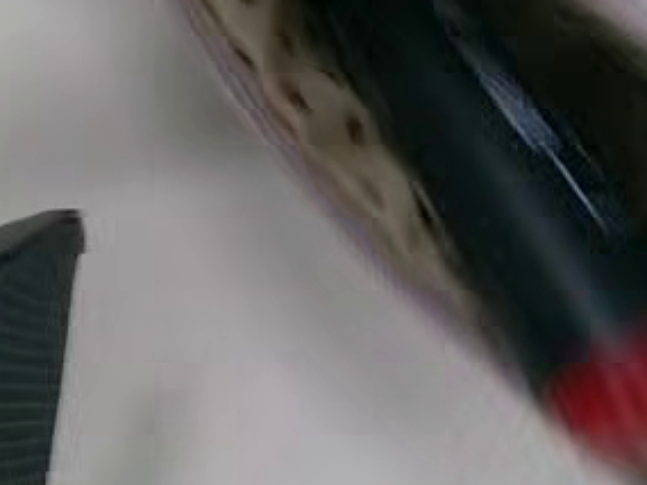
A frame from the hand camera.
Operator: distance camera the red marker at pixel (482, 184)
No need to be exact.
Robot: 0.10m.
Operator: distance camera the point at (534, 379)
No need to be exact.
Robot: 0.10m.
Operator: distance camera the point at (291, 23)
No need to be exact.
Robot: 0.13m.
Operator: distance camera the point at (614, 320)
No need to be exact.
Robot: 0.09m.
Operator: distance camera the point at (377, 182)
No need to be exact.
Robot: 0.12m.
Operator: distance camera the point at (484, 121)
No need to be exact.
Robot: 0.11m.
